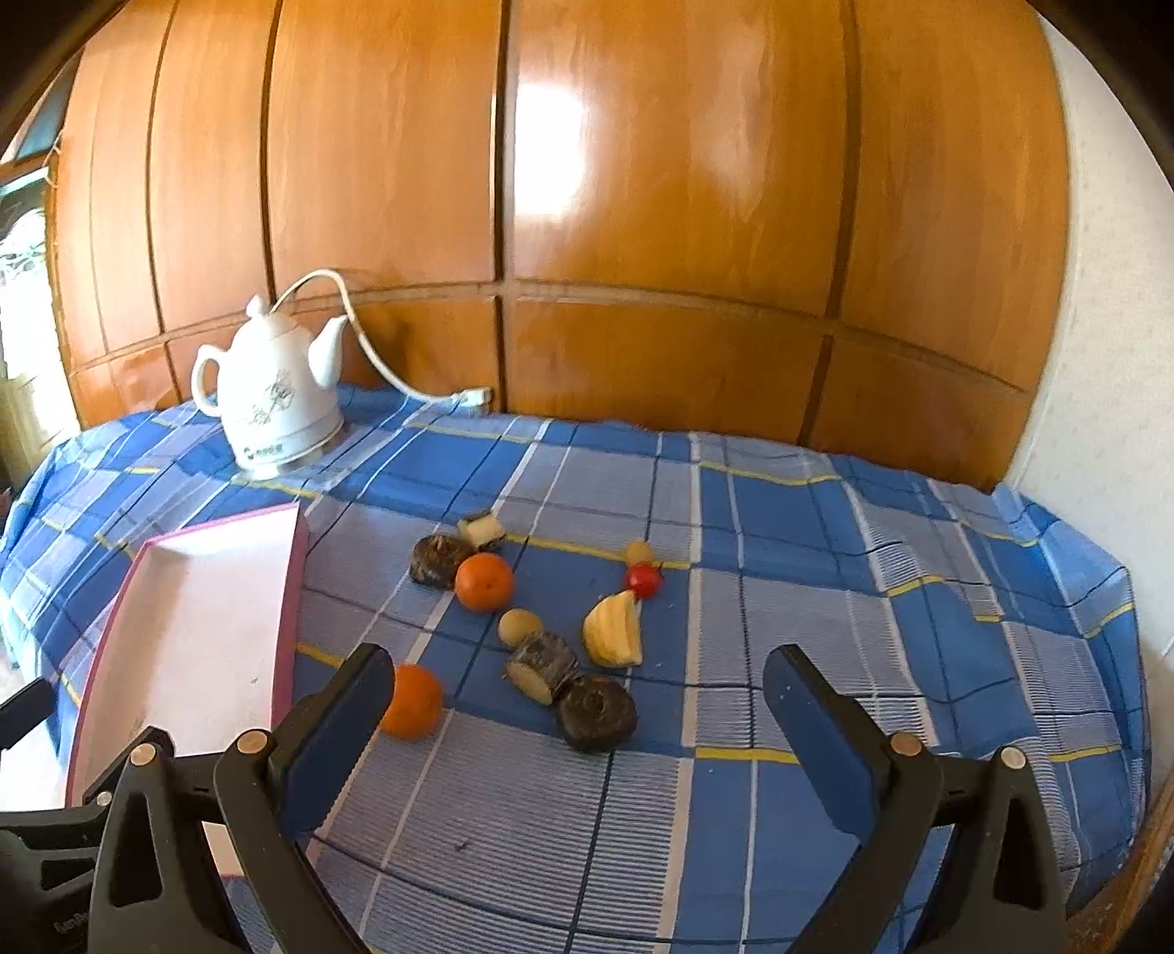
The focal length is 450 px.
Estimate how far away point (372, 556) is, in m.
0.333
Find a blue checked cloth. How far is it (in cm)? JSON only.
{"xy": [808, 588], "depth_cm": 32.5}
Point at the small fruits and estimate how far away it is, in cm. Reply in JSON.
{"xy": [527, 631], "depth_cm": 26.8}
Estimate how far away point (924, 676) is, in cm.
24.6
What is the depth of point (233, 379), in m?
0.368
